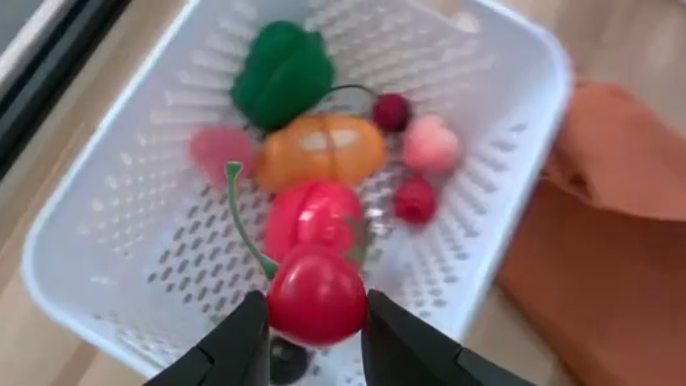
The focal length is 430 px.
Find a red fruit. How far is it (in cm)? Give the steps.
Pixel: (414, 199)
Endpoints: (405, 221), (425, 181)
Apparent span = √((425 − 405)² + (221 − 181)²) = 45 px
Physical span ≈ 2.4 cm
Depth = focal length × physical span ÷ apparent span = 430 × 2.4 ÷ 45 = 22.9 cm
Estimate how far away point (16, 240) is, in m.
0.23
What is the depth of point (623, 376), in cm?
21.8
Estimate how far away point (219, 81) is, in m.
0.22
